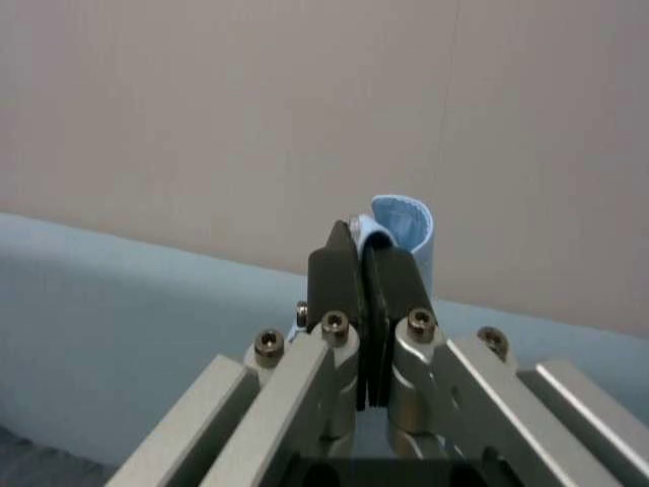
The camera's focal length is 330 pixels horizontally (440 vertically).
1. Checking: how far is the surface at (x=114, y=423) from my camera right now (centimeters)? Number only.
76.2
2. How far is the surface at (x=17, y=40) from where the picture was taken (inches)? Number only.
28.9
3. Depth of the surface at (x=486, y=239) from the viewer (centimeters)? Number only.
64.6
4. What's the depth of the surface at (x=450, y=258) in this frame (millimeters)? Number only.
667
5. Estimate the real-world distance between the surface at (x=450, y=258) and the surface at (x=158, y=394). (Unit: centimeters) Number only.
66.5
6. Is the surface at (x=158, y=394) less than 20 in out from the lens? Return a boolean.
false
